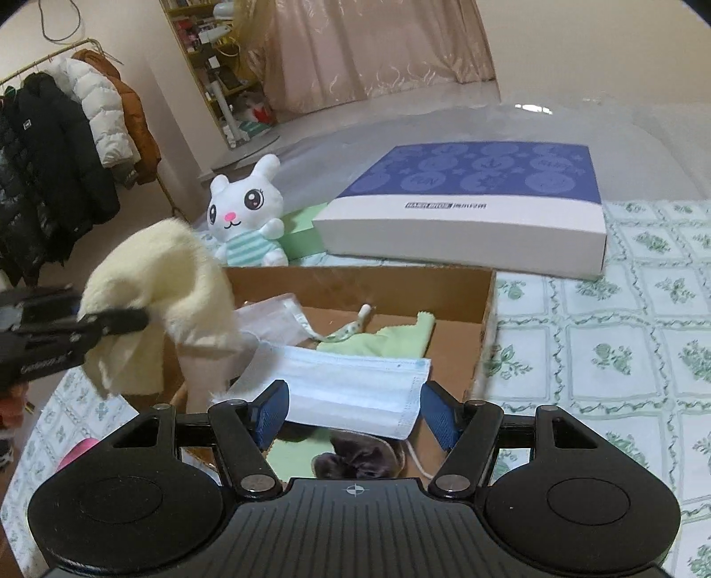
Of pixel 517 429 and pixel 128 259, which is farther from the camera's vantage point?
pixel 128 259

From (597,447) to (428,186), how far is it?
391mm

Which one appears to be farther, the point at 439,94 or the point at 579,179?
the point at 439,94

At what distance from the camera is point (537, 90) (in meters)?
0.786

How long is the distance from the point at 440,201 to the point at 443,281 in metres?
0.132

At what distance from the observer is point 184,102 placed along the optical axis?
1336mm

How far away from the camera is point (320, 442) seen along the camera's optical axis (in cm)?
25.5

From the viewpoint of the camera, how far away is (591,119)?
1.895 ft

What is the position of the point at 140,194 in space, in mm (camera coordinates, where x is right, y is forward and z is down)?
(-1007, 1253, -524)

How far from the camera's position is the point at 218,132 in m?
1.578

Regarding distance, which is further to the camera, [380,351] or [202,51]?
[202,51]

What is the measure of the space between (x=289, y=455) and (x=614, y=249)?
0.398 m

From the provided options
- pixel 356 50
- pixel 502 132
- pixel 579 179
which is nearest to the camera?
pixel 579 179

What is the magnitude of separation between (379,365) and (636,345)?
235 mm

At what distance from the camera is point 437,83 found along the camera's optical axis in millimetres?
1491

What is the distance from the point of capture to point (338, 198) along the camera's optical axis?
463mm

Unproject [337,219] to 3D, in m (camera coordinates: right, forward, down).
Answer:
(-0.022, 0.413, -0.110)

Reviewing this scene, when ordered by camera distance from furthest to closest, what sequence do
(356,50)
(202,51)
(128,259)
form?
(356,50) > (202,51) > (128,259)

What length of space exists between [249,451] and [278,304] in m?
0.305

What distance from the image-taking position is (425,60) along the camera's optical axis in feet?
4.641

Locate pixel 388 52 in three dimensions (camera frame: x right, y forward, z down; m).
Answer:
(0.183, 1.433, -1.400)

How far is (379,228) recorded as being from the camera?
38.7 cm

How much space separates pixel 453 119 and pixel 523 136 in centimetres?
28.1
